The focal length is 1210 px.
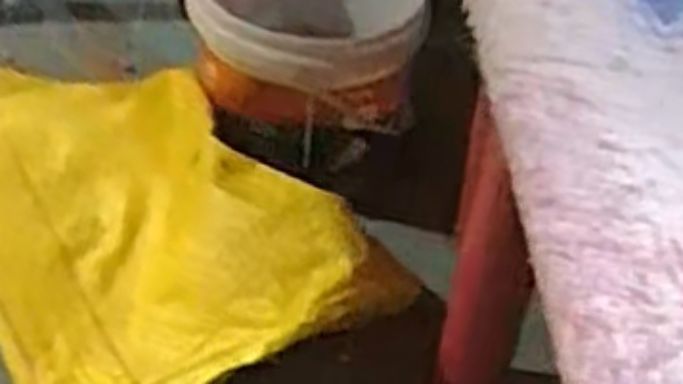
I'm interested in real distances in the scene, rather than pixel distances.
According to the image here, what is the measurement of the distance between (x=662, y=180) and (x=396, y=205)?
0.678 meters

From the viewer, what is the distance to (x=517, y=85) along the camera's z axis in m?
0.442

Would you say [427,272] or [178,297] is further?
[427,272]

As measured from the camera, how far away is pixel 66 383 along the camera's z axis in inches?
34.48

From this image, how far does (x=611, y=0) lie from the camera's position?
475 millimetres

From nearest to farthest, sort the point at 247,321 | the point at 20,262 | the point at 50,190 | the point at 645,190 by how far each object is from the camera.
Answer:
the point at 645,190 → the point at 247,321 → the point at 20,262 → the point at 50,190

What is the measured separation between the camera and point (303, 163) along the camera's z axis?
1.097 m

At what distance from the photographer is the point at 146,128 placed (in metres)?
1.066

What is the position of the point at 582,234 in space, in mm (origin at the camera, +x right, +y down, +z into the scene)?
(78, 14, 390)

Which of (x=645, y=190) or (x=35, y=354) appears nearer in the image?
(x=645, y=190)

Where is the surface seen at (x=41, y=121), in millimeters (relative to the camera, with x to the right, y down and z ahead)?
(-271, -64, 1113)

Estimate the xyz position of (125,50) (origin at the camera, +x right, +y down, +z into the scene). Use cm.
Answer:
(-21.6, -14.1, 123.0)

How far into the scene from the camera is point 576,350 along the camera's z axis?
35.9 centimetres

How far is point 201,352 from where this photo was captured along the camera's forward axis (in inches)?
34.40

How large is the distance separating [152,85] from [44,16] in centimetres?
23.5

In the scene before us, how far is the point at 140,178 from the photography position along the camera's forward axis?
102.7cm

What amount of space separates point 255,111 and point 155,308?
23.6cm

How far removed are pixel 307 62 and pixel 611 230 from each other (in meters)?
0.593

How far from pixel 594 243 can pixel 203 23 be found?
689 mm

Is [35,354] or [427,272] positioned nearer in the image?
[35,354]

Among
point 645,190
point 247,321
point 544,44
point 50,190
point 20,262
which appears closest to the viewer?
point 645,190

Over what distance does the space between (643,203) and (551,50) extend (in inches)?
3.20

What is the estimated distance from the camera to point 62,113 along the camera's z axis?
3.658ft
